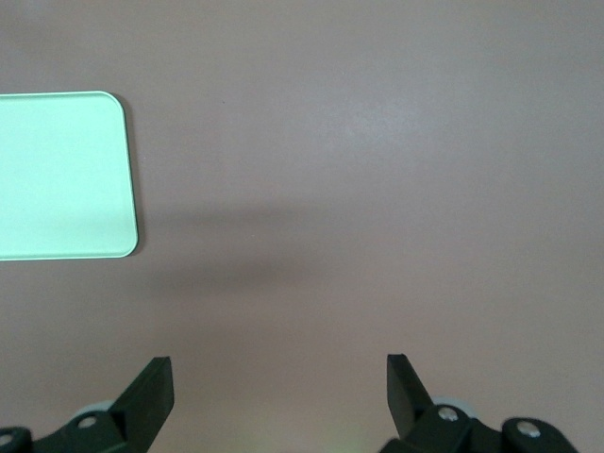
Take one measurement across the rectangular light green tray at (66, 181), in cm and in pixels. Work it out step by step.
Real size ≈ 26.9 cm
Edge pixels: (64, 92), (68, 257)
Apparent size = √((68 − 64)² + (257 − 92)²) = 165 px
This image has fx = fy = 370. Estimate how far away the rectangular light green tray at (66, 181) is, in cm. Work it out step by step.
Distance from the camera = focal length × real size / apparent size = 370 × 26.9 / 165 = 60.3 cm
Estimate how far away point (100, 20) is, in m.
0.550
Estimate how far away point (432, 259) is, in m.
0.608
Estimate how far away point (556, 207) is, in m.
0.586
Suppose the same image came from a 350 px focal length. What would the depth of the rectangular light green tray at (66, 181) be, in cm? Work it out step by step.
Distance from the camera = focal length × real size / apparent size = 350 × 26.9 / 165 = 57.1 cm
